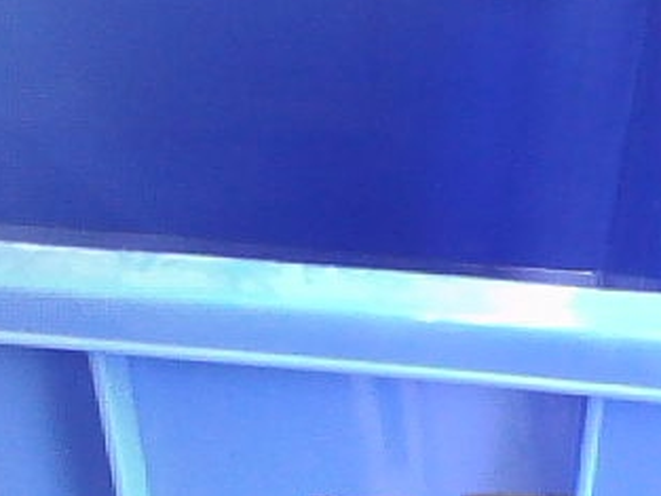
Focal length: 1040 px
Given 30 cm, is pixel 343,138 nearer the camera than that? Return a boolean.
False
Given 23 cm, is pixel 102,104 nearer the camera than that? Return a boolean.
False
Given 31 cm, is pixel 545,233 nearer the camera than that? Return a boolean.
False
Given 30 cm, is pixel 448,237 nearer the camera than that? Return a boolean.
False
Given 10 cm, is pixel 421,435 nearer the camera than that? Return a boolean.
False
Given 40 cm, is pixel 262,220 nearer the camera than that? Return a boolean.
False
